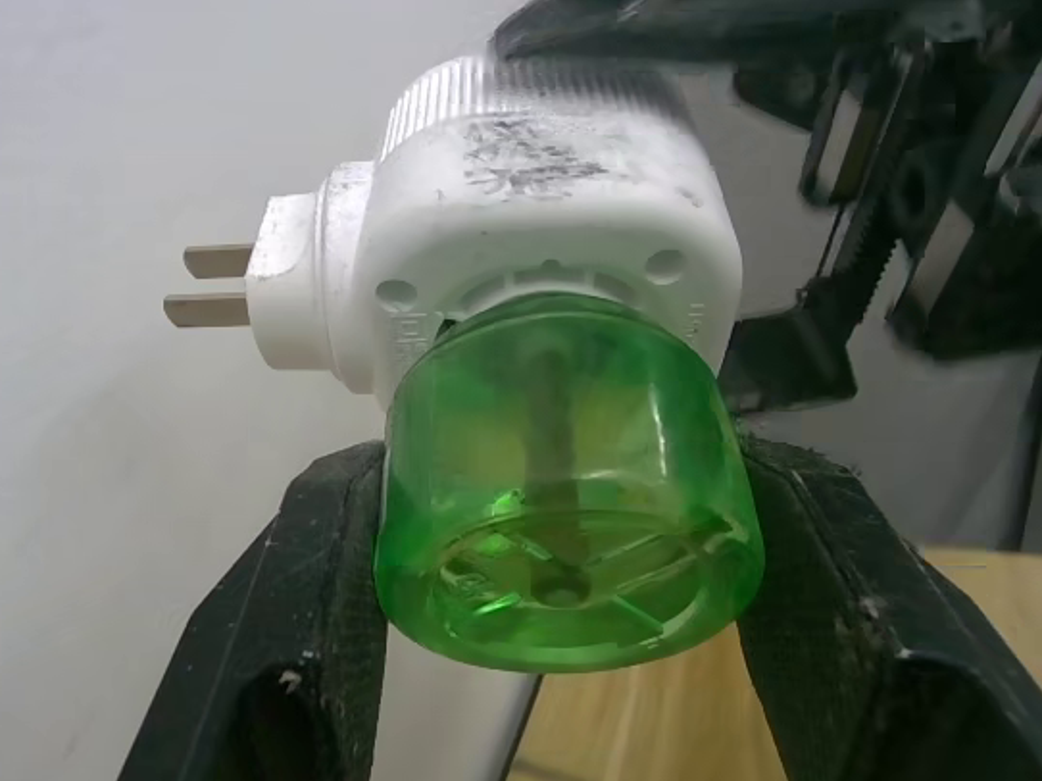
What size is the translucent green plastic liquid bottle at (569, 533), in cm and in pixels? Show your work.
Physical size ≈ 4.2 cm
Endpoints: (569, 295), (569, 670)
Apparent size = 670 − 295 = 375 px
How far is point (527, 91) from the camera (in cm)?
9.4
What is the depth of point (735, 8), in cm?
9.8
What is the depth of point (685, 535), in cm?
7.2
